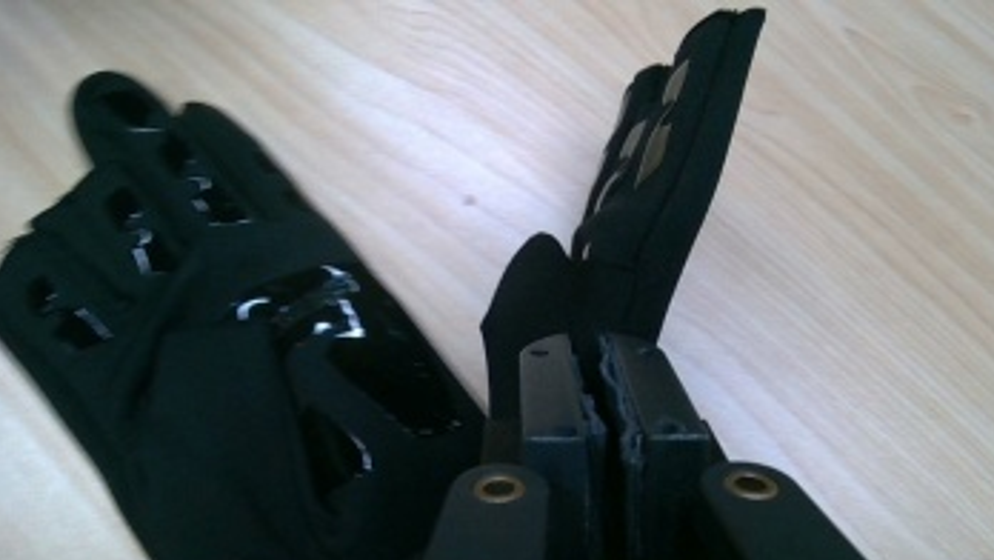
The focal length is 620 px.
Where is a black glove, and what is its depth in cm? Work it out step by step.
Location: (269, 412)
Endpoints: (86, 449), (350, 248)
Size in pixels = √((350 − 86)² + (449 − 248)²) = 332 px
Physical size ≈ 9.6 cm
Depth = focal length × physical size ÷ size in pixels = 620 × 9.6 ÷ 332 = 17.9 cm
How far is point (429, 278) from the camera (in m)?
0.21
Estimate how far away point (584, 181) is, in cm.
23.2
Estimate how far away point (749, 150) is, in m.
0.24
